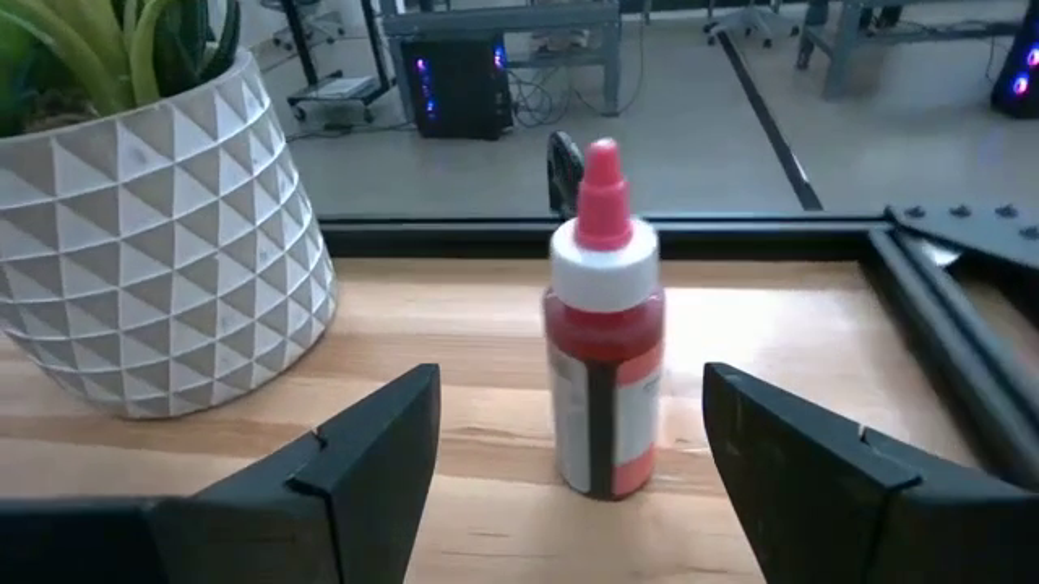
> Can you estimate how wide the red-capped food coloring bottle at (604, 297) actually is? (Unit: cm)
3.2 cm.
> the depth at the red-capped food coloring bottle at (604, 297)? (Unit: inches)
5.2 in.
